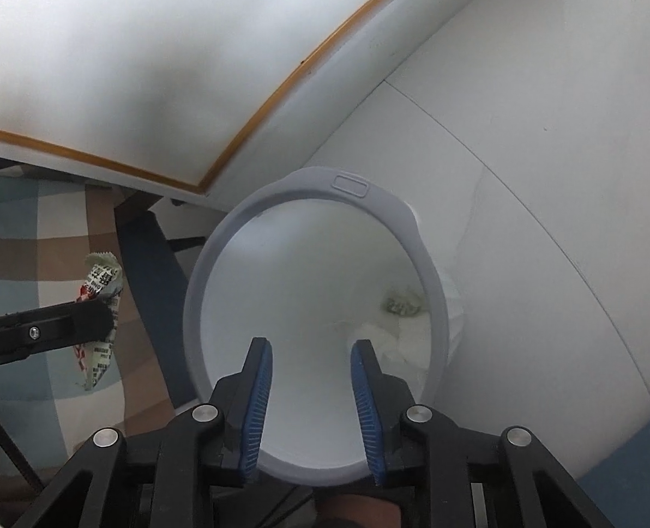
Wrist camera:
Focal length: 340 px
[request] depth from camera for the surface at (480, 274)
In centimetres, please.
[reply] Around 34.7 cm.
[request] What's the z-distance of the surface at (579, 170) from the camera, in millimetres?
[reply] Approximately 287 mm.
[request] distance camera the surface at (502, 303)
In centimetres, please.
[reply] Approximately 33.0 cm.
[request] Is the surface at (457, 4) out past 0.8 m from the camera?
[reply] No
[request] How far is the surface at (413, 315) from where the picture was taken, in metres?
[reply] About 0.361 m.
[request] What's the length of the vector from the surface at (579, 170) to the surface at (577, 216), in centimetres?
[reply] It's about 5.4 cm.
